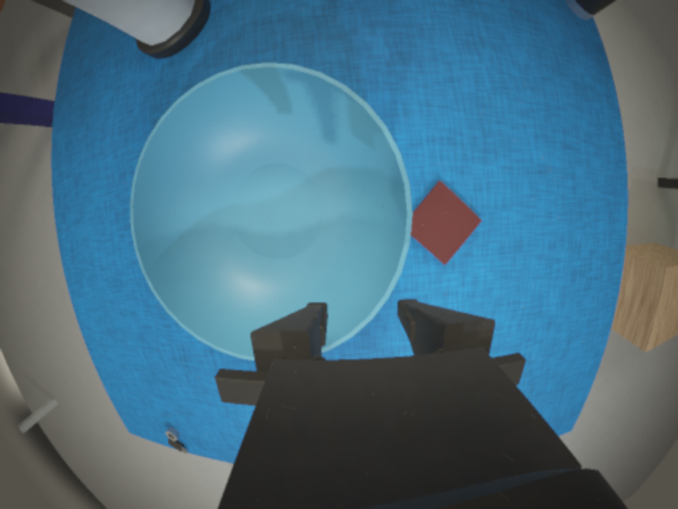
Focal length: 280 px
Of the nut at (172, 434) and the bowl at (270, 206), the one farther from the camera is the nut.
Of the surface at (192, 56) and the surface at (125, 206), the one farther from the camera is the surface at (125, 206).
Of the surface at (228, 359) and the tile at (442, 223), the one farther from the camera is the surface at (228, 359).
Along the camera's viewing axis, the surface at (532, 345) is 23.8 cm out.
